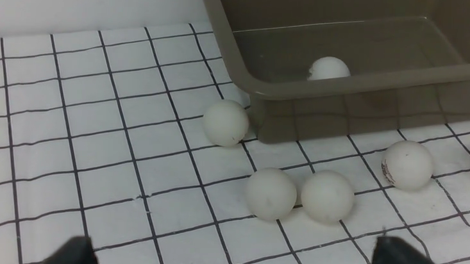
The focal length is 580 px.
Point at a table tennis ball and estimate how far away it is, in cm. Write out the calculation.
Pixel: (407, 164)
Edges: (384, 153), (431, 176)
Span in pixels = sqrt((431 - 384)**2 + (176 - 153)**2) = 52 px
Actual span ~ 4.0 cm
Distance from the camera = focal length * actual span / span in pixels = 580 * 4.0 / 52 = 44.6 cm
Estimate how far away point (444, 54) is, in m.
0.624
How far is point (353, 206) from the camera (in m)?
0.467
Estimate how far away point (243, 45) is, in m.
0.612
